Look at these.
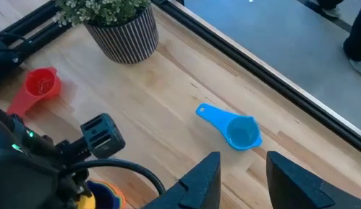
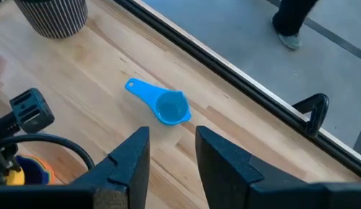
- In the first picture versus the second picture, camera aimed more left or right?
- Left
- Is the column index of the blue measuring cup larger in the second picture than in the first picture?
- No
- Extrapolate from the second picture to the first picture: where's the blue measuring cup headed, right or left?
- Right
